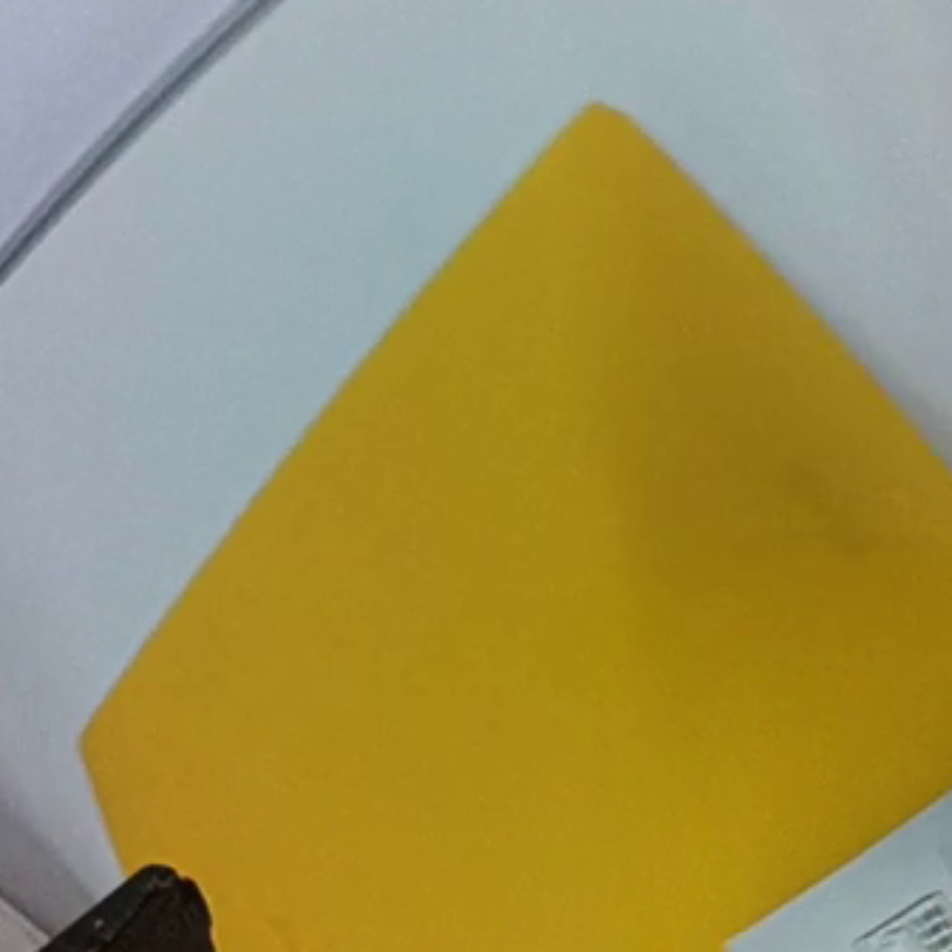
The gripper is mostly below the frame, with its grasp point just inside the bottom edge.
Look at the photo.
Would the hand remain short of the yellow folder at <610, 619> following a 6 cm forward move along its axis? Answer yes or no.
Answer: Yes
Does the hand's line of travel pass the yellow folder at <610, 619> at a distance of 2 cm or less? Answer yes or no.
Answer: No
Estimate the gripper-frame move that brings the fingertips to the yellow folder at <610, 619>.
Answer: 0.3 cm to the left, 5.0 cm down and 12.0 cm forward
